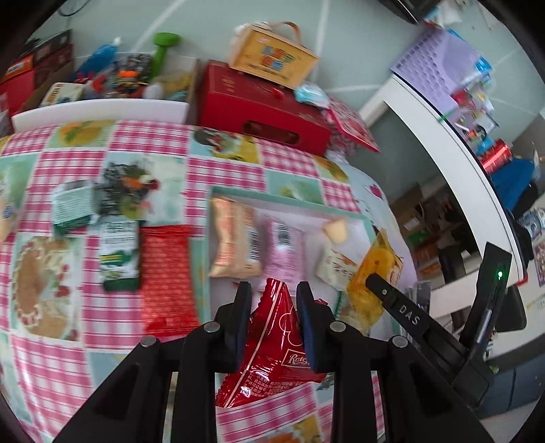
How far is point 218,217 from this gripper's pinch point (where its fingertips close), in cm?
13.1

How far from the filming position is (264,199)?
29.0 cm

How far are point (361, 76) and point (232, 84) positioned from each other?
20.55 inches

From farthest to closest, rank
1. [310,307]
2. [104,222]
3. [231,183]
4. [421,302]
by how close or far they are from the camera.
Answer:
[421,302]
[231,183]
[104,222]
[310,307]

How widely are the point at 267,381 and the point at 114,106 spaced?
41.8cm

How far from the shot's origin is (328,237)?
34.2 centimetres

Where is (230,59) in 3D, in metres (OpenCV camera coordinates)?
(-0.114, -0.477, 0.416)

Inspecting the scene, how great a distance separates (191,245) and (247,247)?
0.07 meters

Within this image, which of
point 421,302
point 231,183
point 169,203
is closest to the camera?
point 169,203

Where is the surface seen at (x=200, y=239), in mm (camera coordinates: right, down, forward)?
(-87, 7, 245)

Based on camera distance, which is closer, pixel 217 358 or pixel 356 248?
pixel 217 358

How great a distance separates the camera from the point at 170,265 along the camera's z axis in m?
0.20

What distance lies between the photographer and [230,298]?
226 millimetres

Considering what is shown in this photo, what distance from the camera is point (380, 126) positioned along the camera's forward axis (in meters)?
0.80

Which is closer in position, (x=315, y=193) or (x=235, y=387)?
(x=235, y=387)

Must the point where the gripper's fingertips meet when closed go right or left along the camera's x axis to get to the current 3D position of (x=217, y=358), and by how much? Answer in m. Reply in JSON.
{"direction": "left", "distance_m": 0.020}

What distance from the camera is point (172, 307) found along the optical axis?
0.610 ft

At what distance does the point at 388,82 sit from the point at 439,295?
2.385ft

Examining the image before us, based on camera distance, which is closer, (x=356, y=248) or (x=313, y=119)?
(x=356, y=248)

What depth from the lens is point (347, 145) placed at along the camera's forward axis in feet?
2.08

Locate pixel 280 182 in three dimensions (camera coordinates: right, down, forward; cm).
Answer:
(1.6, -8.8, 35.1)

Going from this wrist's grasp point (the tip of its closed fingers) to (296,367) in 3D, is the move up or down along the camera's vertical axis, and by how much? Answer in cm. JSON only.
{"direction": "down", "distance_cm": 3.5}

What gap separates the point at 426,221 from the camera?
1.38m

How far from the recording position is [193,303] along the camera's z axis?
200 millimetres

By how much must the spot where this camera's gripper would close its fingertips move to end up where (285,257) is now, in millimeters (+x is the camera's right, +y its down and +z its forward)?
(17, -8, 108)

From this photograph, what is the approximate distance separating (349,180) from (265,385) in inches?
18.62

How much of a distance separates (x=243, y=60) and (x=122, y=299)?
1.856 ft
